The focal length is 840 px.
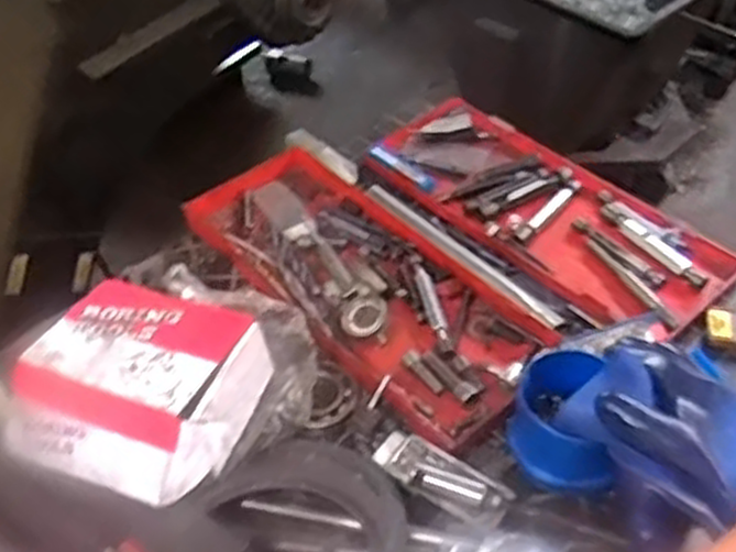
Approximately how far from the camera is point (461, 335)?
0.76 meters

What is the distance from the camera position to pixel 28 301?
1045mm

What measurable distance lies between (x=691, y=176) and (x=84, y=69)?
4.792 ft

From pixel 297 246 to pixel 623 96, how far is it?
1.23 m

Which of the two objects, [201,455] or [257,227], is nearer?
[201,455]

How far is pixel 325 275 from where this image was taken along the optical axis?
2.669ft

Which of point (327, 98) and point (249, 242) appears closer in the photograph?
point (249, 242)

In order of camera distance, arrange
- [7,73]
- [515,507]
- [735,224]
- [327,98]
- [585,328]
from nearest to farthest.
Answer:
[515,507] < [585,328] < [7,73] < [735,224] < [327,98]

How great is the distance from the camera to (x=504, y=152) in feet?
3.04

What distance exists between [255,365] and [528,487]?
234 millimetres

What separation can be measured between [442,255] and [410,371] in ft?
0.44

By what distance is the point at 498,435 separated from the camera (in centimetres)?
68.4

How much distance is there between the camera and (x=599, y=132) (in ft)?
6.02

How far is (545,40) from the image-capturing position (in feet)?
5.45

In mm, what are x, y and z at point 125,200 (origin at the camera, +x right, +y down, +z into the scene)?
(-504, -157, 1760)

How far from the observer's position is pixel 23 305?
3.425 ft

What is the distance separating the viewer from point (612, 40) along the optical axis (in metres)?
1.60

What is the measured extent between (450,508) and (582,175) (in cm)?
40.4

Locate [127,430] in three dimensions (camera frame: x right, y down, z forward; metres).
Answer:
(-0.165, 0.106, 0.580)

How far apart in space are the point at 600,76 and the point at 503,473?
1.24 m

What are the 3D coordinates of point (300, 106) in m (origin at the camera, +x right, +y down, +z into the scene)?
(-0.182, -0.462, 2.290)

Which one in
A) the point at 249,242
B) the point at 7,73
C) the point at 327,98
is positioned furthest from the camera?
the point at 327,98

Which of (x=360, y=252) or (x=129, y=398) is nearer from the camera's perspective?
(x=129, y=398)
